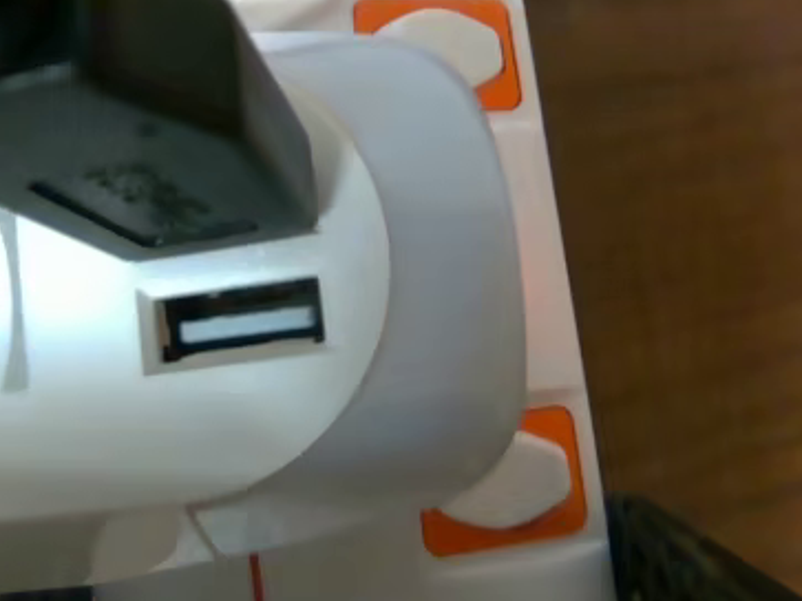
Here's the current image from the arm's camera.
(1) Please give the horizontal and the vertical move that line up the jaws with the white adapter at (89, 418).
[A] 0.018 metres to the left, then 0.038 metres up
[B] 0.018 metres to the left, then 0.038 metres down
Solution: [A] 0.018 metres to the left, then 0.038 metres up
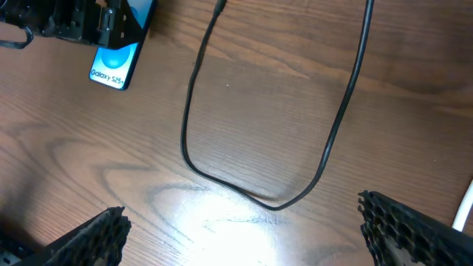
(2) Please give the horizontal and the vertical move that line up the jaws with the phone.
[A] 0.185 metres to the right, then 0.014 metres up
[B] 0.185 metres to the left, then 0.014 metres up
Solution: [B] 0.185 metres to the left, then 0.014 metres up
